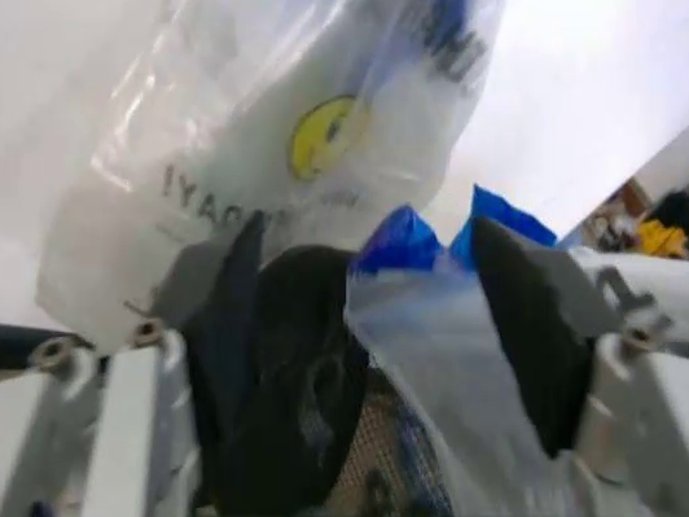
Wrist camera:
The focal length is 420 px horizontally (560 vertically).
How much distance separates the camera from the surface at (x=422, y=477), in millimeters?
The surface at (x=422, y=477) sits 725 mm from the camera.
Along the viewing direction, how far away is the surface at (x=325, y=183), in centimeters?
Relative to the camera, the surface at (x=325, y=183) sits at a depth of 34.3 cm.
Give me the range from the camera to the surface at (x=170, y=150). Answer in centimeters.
The camera sees the surface at (x=170, y=150) at a depth of 23.1 cm.
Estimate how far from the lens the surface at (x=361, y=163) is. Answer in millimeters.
The depth of the surface at (x=361, y=163) is 373 mm.
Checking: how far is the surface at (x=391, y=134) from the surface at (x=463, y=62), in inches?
Straight-line distance, the surface at (x=391, y=134) to the surface at (x=463, y=62): 2.8 in.
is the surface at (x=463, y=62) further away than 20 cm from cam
yes
